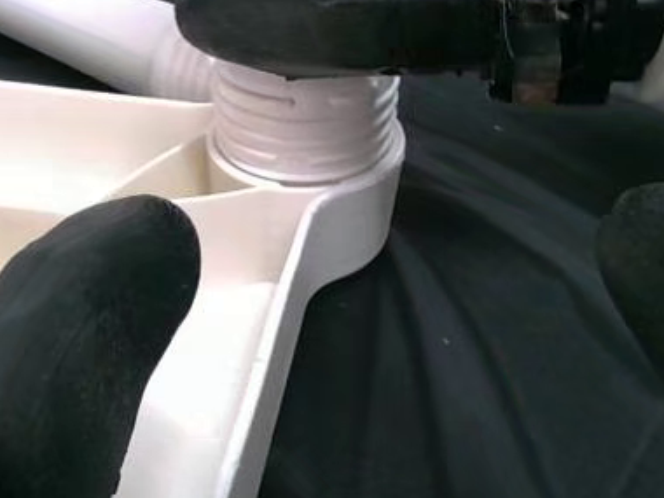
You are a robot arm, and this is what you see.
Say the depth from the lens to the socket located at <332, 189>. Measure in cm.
19.0 cm.
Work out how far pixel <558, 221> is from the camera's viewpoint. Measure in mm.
242 mm.
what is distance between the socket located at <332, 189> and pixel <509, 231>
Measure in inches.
3.1 in.
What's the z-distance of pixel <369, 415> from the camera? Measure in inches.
7.2 in.
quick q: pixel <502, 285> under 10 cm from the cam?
No.
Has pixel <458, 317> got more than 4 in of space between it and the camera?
Yes.
